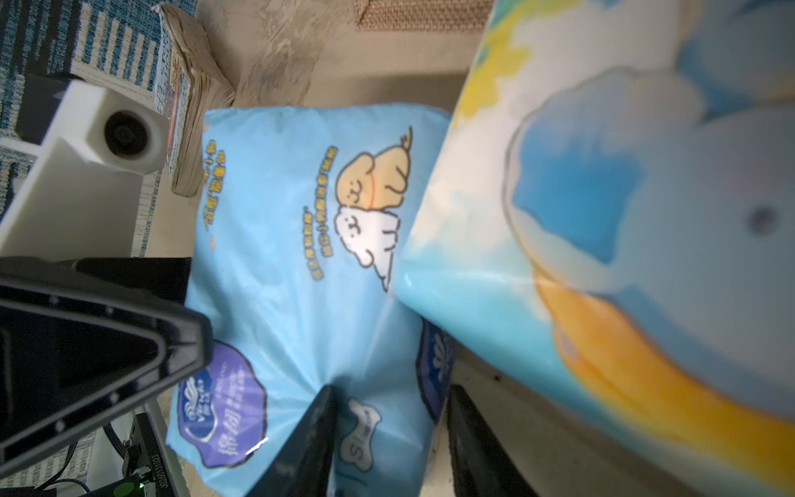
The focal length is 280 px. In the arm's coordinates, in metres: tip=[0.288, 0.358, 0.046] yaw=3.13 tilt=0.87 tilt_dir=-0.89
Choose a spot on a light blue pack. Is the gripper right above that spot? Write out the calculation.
Light blue pack: pixel (302, 259)
Where the gripper would land: (394, 405)
Error right in the picture ~ -0.018 m
Error up in the picture ~ 0.046 m
Picture right, in the arm's axes = (cos(yaw), sin(yaw)) = (cos(3.13), sin(3.13)) = (-1.000, 0.012)
Picture up, in the arm's axes = (-sin(yaw), cos(yaw)) = (-0.012, -1.000)
Move = error right * picture right + error up * picture up = -0.018 * (-1.000, 0.012) + 0.046 * (-0.012, -1.000) = (0.017, -0.046) m
New position = tip + move = (0.288, 0.358) + (0.017, -0.046) = (0.305, 0.312) m
Distance to move = sqrt(0.017**2 + (-0.046)**2) = 0.049 m
Lined up (within 0.02 m)? 0.049 >= 0.02, so no
